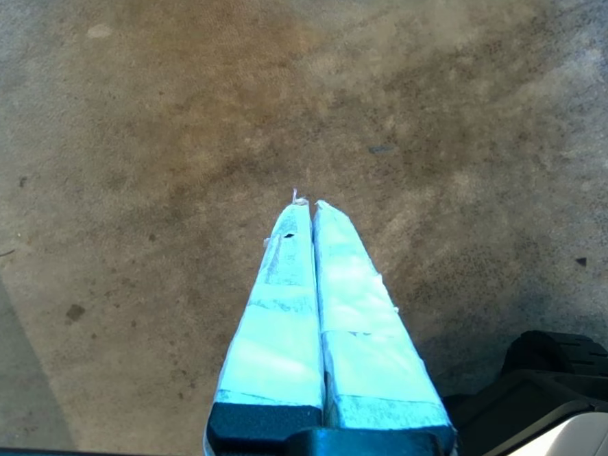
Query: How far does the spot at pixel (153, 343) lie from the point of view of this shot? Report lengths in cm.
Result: about 53.4 cm
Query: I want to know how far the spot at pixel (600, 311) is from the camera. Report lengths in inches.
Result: about 22.7 in
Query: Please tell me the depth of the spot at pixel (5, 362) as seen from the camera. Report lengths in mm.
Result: about 521 mm
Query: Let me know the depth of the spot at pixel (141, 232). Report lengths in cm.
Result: about 52.4 cm
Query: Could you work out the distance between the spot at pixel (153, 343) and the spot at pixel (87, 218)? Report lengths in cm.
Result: about 17.4 cm
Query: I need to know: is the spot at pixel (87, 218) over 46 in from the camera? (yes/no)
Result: no
